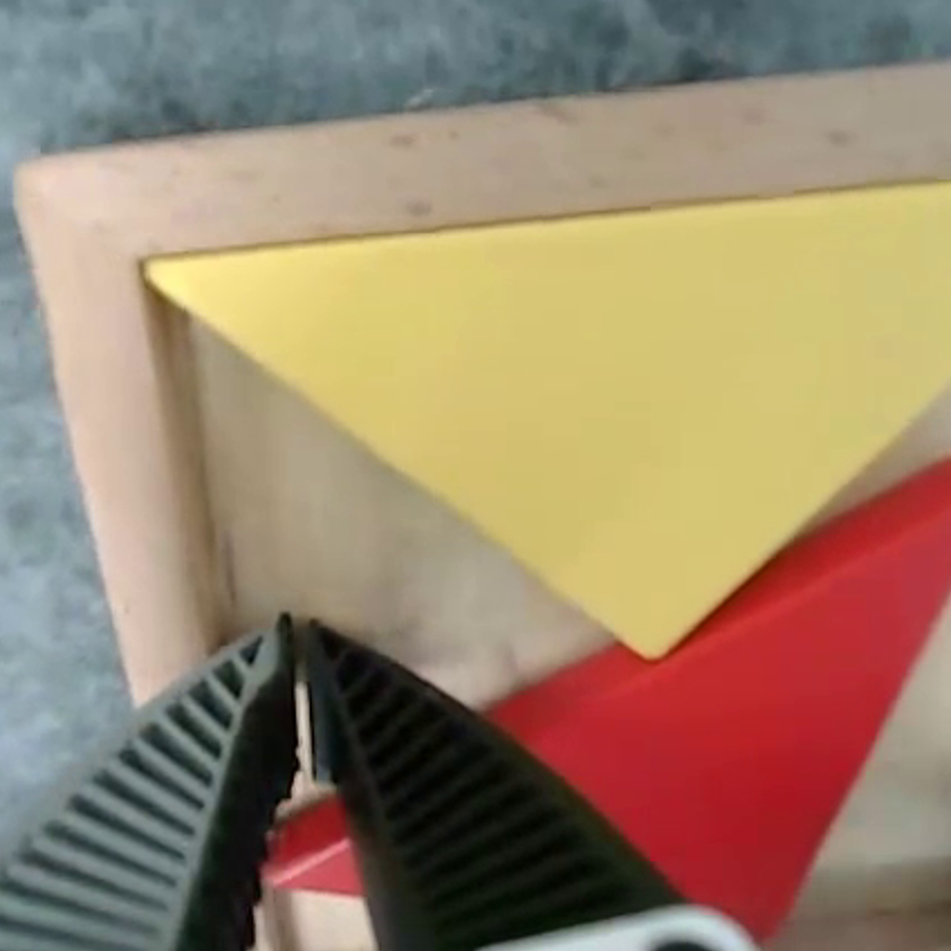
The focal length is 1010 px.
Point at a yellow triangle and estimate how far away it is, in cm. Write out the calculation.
Position in the image: (635, 395)
Edges: (631, 214), (672, 645)
Span in the image = √((672 - 631)² + (645 - 214)²) = 433 px
Physical span ≈ 4.6 cm
Distance = focal length × physical span / span in the image = 1010 × 4.6 / 433 = 10.7 cm
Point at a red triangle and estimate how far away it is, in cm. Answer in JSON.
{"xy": [721, 754], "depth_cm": 11.9}
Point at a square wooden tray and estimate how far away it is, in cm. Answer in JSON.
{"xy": [207, 465], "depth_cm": 11.0}
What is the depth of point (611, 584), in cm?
10.9
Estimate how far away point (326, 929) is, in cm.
14.0
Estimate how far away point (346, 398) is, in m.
0.100
